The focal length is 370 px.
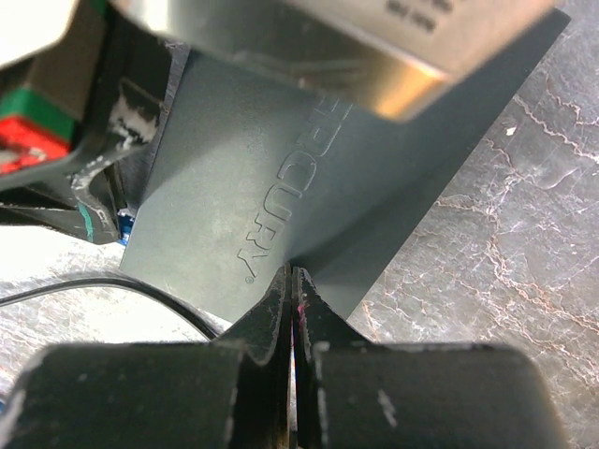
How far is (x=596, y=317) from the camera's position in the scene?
0.174 m

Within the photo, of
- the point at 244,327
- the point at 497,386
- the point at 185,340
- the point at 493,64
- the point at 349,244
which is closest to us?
the point at 497,386

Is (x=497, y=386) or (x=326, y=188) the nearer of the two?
(x=497, y=386)

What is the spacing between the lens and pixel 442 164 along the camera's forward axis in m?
0.130

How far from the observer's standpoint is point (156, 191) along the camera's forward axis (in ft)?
0.474

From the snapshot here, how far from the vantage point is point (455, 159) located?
129 mm

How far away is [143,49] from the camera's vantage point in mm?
66

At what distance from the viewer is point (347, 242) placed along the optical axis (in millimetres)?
145

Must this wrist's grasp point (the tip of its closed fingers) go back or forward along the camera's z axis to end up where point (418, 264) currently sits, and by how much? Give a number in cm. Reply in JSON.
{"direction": "forward", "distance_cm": 2.3}

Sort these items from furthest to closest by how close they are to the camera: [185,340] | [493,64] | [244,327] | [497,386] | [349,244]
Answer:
[185,340]
[349,244]
[493,64]
[244,327]
[497,386]

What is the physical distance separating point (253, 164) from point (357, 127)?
3.9 centimetres

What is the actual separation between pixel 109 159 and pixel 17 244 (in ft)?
0.564

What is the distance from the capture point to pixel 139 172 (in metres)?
0.168

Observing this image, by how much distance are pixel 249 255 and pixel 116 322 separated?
0.367ft

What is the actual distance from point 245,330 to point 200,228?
0.237 feet

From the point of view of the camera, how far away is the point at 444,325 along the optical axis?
0.186 meters

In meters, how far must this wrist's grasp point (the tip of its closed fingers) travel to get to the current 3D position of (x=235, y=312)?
0.036

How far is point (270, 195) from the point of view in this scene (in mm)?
139

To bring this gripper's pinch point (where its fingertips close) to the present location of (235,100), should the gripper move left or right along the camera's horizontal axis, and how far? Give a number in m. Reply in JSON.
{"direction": "left", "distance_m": 0.019}

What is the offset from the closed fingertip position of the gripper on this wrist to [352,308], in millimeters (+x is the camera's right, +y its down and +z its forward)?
(26, 15, 10)

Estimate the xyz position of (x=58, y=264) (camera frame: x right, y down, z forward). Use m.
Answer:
(-0.130, 0.021, 0.197)

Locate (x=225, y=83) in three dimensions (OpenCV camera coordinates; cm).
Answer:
(-2.5, -4.8, 12.4)

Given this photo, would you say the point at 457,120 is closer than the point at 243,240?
Yes

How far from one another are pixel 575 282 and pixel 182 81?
18.8 centimetres

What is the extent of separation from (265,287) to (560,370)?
162mm

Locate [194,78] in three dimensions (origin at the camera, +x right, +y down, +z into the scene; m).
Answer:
(-0.035, -0.050, 0.124)
